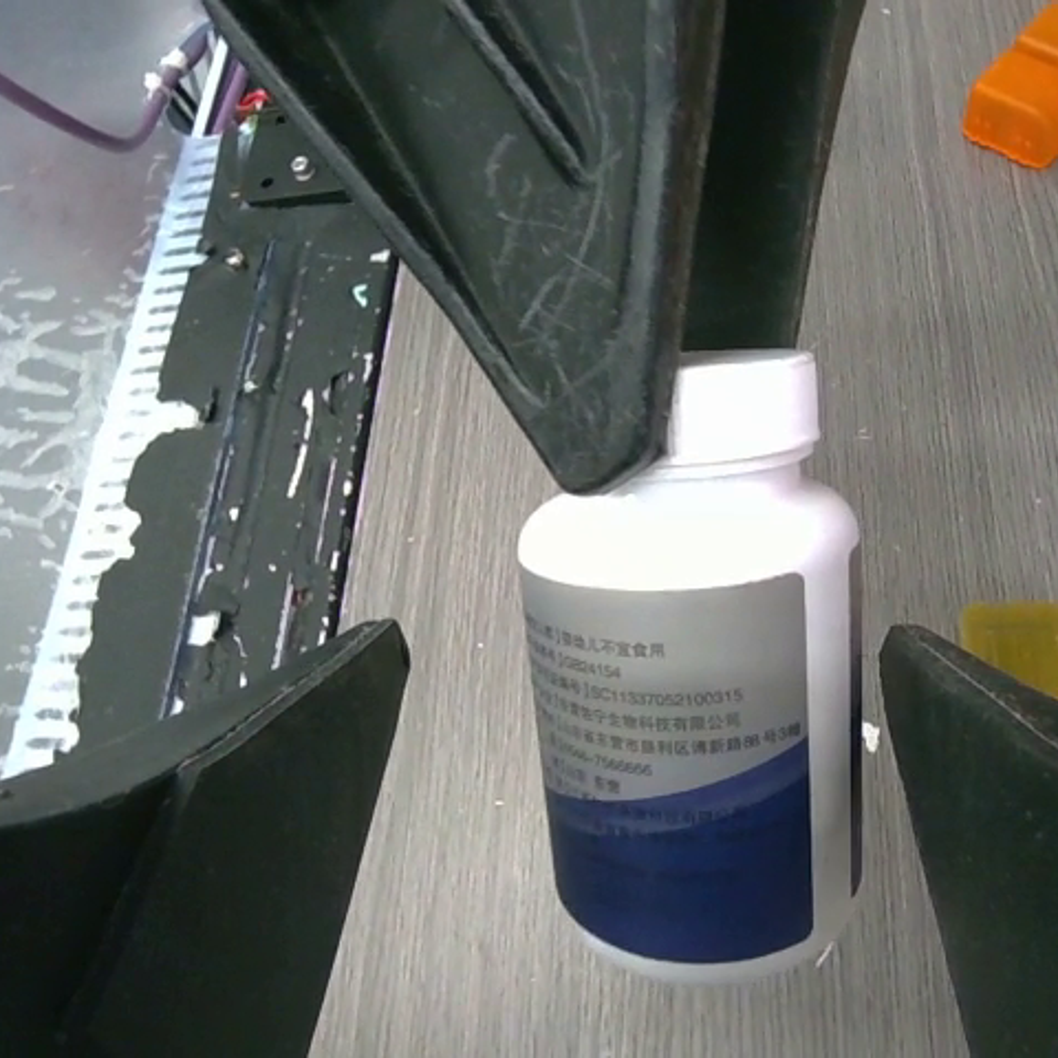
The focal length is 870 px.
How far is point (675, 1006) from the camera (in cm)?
25.5
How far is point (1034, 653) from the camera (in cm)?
25.2
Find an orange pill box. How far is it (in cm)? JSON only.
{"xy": [1032, 100], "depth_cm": 32.0}
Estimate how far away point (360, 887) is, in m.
0.286
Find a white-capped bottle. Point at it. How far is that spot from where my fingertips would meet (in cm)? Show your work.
Where the fingertips would meet: at (638, 643), depth ≈ 14.9 cm
White-capped bottle: at (691, 596), depth ≈ 10.5 cm
Ahead = object depth - fingertip depth = 10.5 - 14.9 = -4.4 cm
Right of the fingertips ≈ 0.7 cm
Down from the fingertips ≈ -1.1 cm
Straight-line distance = √(ahead² + right² + down²) = √((-4.4)² + 0.7² + (-1.1)²) = 4.6 cm
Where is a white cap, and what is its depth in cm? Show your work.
Position in the image: (743, 406)
Edges: (737, 354), (741, 459)
Size in the image = √((741 - 737)² + (459 - 354)²) = 105 px
Actual size ≈ 1.3 cm
Distance from the camera = focal length × actual size / size in the image = 870 × 1.3 / 105 = 10.8 cm
